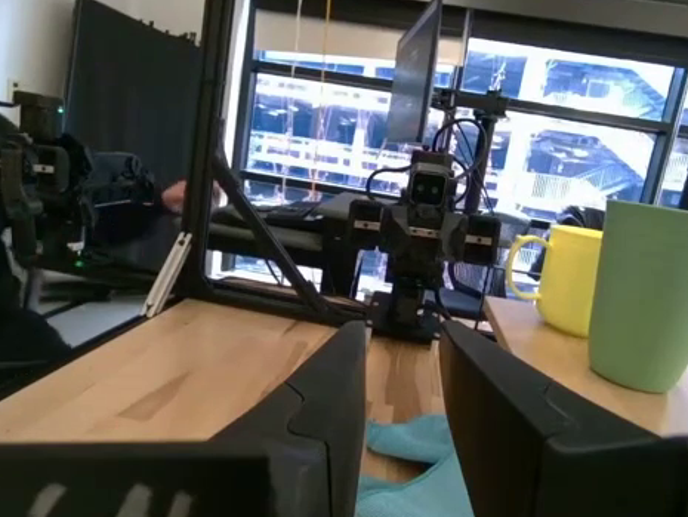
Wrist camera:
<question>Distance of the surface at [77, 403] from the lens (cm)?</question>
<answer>46.6cm</answer>
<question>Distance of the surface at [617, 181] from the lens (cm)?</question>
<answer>338.0cm</answer>
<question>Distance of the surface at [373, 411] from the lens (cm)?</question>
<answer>53.2cm</answer>
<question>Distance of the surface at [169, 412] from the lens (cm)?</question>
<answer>47.4cm</answer>
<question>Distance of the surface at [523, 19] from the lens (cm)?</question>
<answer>332.4cm</answer>
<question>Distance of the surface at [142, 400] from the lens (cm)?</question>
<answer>48.8cm</answer>
